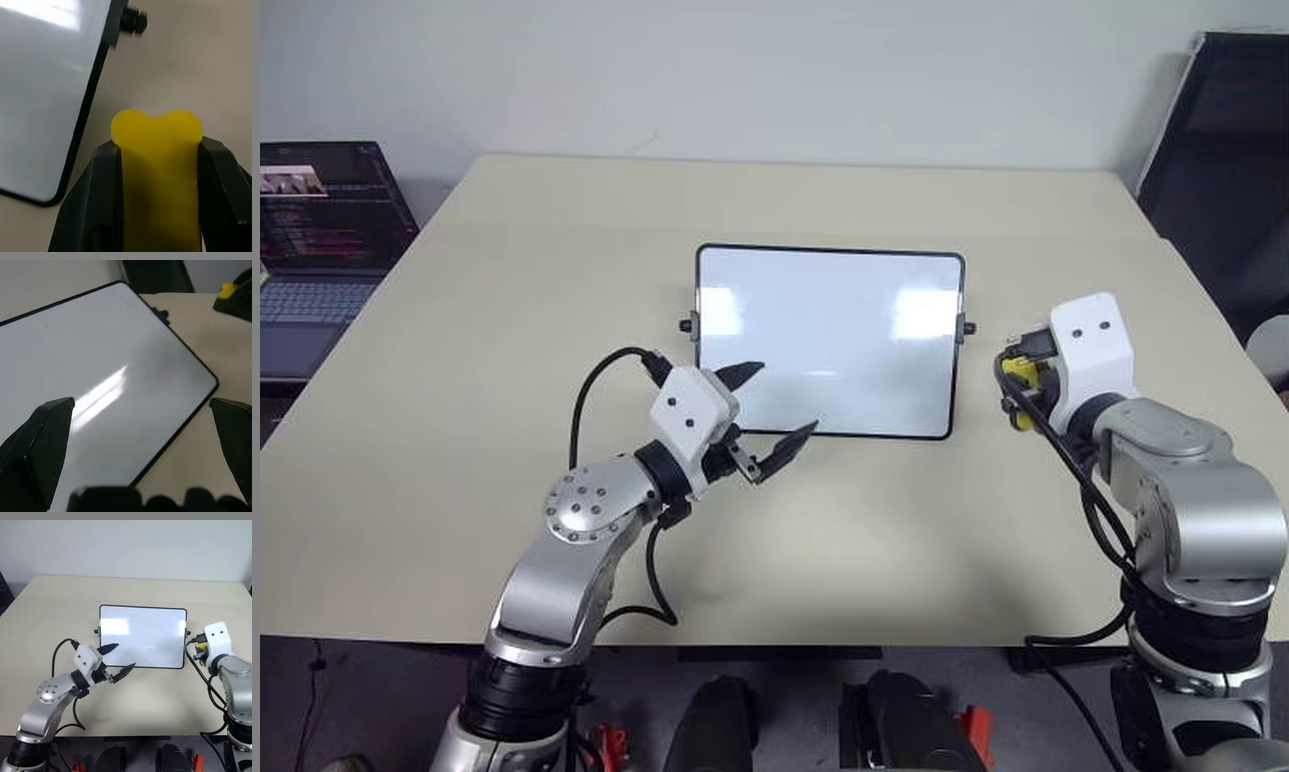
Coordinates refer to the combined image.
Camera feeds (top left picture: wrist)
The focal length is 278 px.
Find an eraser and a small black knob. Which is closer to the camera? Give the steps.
Eraser: at (159, 186), depth ≈ 8.8 cm
Small black knob: at (133, 21), depth ≈ 15.5 cm
Compare the depths: 8.8 < 15.5
Closer to the camera: eraser
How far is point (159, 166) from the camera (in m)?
0.089
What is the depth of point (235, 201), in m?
0.064
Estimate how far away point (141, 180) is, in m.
0.089
